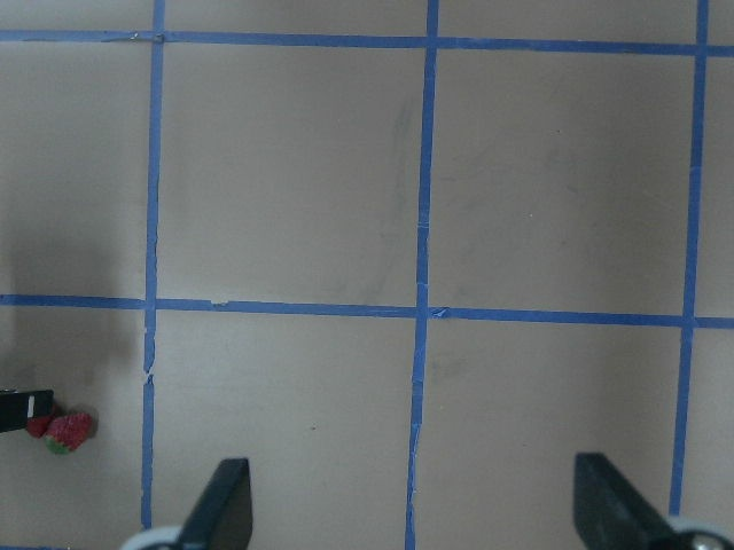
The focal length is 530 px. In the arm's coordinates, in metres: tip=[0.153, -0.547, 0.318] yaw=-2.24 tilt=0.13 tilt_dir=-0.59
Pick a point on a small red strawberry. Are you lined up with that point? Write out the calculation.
Small red strawberry: at (67, 432)
Where the gripper would land: (390, 348)
Error right in the picture ≈ -0.282 m
Error up in the picture ≈ -0.065 m
Picture right, in the arm's axes = (cos(yaw), sin(yaw)) = (cos(-2.24), sin(-2.24)) = (-0.620, -0.784)
Picture up, in the arm's axes = (-sin(yaw), cos(yaw)) = (0.784, -0.620)
Move = error right * picture right + error up * picture up = -0.282 * (-0.620, -0.784) + (-0.065) * (0.784, -0.620) = (0.124, 0.261) m
Goal = tip + move = (0.153, -0.547) + (0.124, 0.261) = (0.277, -0.286) m
Distance to move = sqrt(0.124^2 + 0.261^2) = 0.289 m
Lined up (within 0.02 m)? 0.289 >= 0.02, so no
